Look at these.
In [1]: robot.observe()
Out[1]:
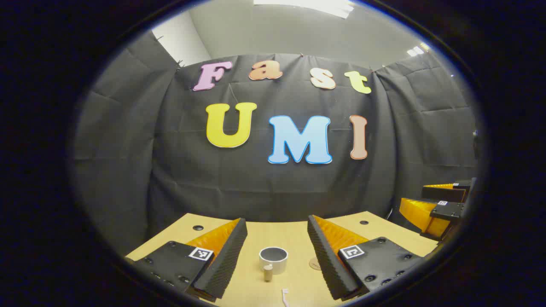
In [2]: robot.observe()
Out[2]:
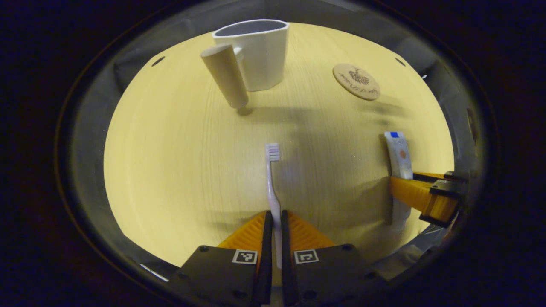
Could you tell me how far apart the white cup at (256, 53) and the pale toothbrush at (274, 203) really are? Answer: I get 6.8 in.
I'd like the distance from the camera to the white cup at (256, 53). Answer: Roughly 3.7 in from the viewpoint.
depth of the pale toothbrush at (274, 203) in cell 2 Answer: It's 5.3 in away.
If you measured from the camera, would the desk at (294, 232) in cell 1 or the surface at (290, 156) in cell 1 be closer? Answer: The desk at (294, 232) in cell 1 is closest.
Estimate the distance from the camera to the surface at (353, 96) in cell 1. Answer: The camera is 27.9 in from the surface at (353, 96) in cell 1.
